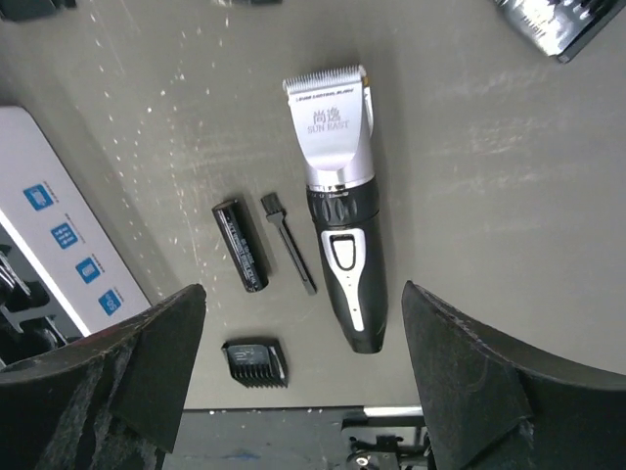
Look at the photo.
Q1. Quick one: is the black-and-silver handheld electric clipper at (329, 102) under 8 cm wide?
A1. yes

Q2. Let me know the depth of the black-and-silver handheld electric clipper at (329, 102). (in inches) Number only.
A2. 7.6

